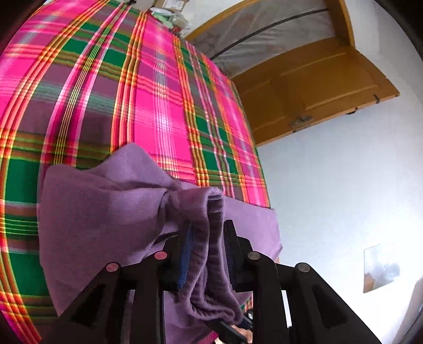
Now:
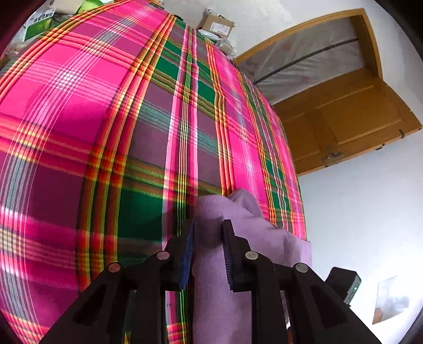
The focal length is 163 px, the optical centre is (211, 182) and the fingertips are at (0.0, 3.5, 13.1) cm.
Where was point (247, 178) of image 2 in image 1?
[158, 135]
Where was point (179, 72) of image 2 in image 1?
[87, 46]
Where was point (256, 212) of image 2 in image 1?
[148, 171]
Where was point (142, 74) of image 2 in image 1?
[46, 59]
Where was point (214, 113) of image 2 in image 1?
[118, 75]
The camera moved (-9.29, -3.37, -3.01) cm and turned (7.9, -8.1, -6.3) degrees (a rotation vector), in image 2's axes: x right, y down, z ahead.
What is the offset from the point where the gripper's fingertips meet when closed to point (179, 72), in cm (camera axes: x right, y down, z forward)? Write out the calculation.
Match in image 1: (87, 46)
Lens distortion: too large to triangulate
Estimated depth ≈ 19.9 cm
Right of the camera ≈ -4.7 cm
Down from the camera ≈ -16.3 cm
Offset = (right, down, depth) - fingertips = (-4.7, -16.3, 19.9) - (0.0, 3.5, 13.1) = (-4.7, -19.8, 6.8) cm
If I closed now, would that point be between the fingertips? no
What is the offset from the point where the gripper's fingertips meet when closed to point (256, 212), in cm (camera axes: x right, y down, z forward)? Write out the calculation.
Match in image 1: (148, 171)
Lens distortion: small
With the camera's turn undone = (148, 171) rotated by (-7.9, 8.1, 6.3) degrees = (174, 188)
Disparity in x = 174 - 256 = -82 px
Pixels from centre = 174 - 211 = -37 px
Depth = (focal length × move right - pixels from centre × move ahead) / disparity = (163 × (-9.29) - (-37) × (-3.01)) / (-82) = (-1514.27 - 111.37) / (-82) = -1625.64 / (-82) = 19.8 cm
Right of the camera ≈ 5.8 cm
Down from the camera ≈ 3.9 cm
Offset = (right, down, depth) - fingertips = (5.8, 3.9, 19.8) - (0.0, 3.5, 13.1) = (5.8, 0.4, 6.7) cm
If I closed now, would that point be between the fingertips? no
